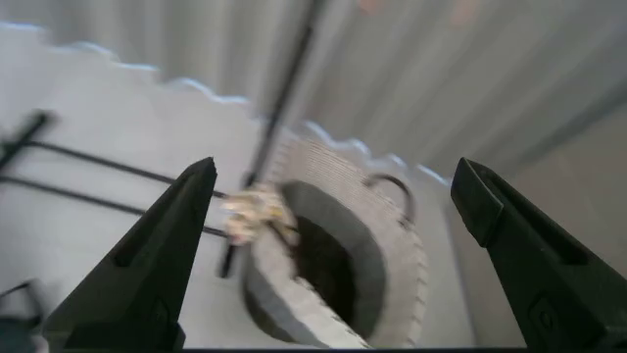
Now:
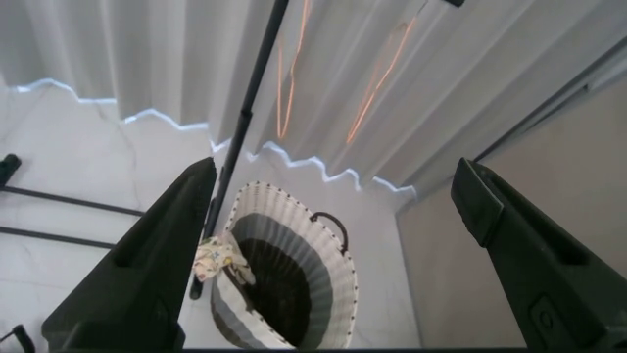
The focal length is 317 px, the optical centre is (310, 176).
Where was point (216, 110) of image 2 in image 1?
[256, 79]
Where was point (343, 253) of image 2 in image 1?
[403, 225]
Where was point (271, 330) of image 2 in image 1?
[322, 304]
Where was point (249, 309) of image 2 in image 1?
[294, 276]
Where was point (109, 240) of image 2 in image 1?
[139, 205]
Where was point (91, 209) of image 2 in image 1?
[121, 172]
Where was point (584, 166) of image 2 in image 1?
out of view
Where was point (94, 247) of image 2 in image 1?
[123, 211]
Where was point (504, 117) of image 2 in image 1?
[582, 93]
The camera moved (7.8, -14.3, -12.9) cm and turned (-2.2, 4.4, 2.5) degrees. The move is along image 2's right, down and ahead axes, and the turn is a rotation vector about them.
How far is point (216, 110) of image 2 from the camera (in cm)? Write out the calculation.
Match in image 1: (256, 79)
Lens distortion: small
With the camera's turn undone = (256, 79) rotated by (2.2, -4.4, -2.5) degrees = (225, 67)
Parallax in y = 67 − 110 = -43 px
Pixels from centre = 67 − 176 = -109 px
Depth = (focal length × move down − pixels from centre × move ahead) / parallax = (317 × (-14.3) − (-109) × (-12.9)) / (-43) = (-4533.1 − 1406.1) / (-43) = -5939.2 / (-43) = 138.1 cm
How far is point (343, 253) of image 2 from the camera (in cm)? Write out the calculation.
Match in image 1: (403, 225)
Lens distortion: small
With the camera's turn undone = (403, 225) rotated by (2.2, -4.4, -2.5) degrees = (378, 208)
Parallax in y = 208 − 253 = -45 px
Pixels from centre = 208 − 176 = 32 px
Depth = (focal length × move down − pixels from centre × move ahead) / parallax = (317 × (-14.3) − 32 × (-12.9)) / (-45) = (-4533.1 − (-412.8)) / (-45) = -4120.3 / (-45) = 91.6 cm
